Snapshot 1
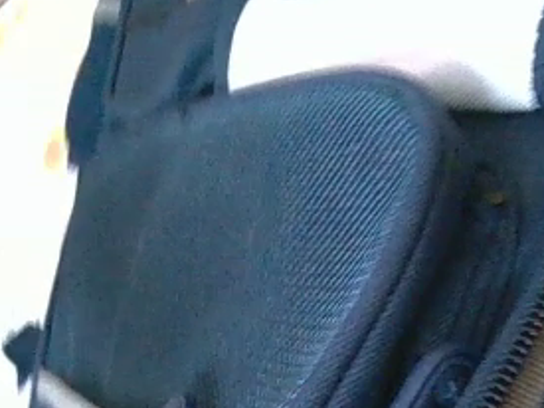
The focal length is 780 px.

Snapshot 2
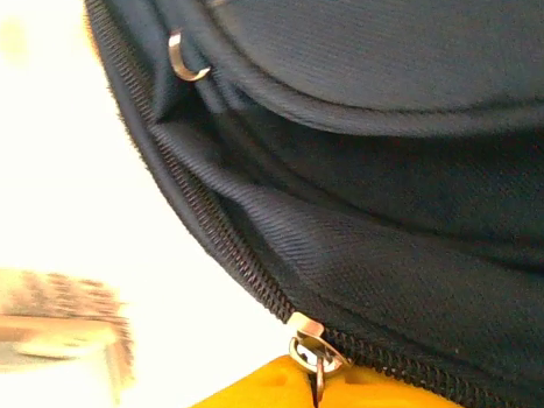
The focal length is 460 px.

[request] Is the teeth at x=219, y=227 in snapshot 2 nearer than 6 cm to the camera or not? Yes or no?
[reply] no
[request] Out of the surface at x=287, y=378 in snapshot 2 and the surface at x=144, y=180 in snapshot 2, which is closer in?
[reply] From the camera's viewpoint, the closer of the surface at x=287, y=378 in snapshot 2 and the surface at x=144, y=180 in snapshot 2 is the surface at x=287, y=378 in snapshot 2.
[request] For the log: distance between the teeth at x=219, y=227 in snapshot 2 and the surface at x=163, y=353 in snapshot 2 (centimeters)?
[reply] As the crow flies, the teeth at x=219, y=227 in snapshot 2 to the surface at x=163, y=353 in snapshot 2 is 12 cm.
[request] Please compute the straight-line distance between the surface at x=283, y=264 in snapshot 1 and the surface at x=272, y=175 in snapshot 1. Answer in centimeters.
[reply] Measured point to point, the surface at x=283, y=264 in snapshot 1 and the surface at x=272, y=175 in snapshot 1 are 2 cm apart.
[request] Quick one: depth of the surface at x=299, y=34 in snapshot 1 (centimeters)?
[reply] The z-distance from the camera to the surface at x=299, y=34 in snapshot 1 is 21 cm.
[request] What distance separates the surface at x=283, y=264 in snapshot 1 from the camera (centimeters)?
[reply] The camera is separated from the surface at x=283, y=264 in snapshot 1 by 16 cm.
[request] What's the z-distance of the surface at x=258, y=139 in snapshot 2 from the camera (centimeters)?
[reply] Looking through the camera, the surface at x=258, y=139 in snapshot 2 is about 15 cm away.
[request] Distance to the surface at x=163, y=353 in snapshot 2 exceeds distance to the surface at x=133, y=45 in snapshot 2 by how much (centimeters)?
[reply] Behind the surface at x=133, y=45 in snapshot 2, at a greater camera distance, sits the surface at x=163, y=353 in snapshot 2, by 7 cm.
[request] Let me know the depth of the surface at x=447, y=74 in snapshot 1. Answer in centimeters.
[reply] The distance between the lens and the surface at x=447, y=74 in snapshot 1 is 16 cm.
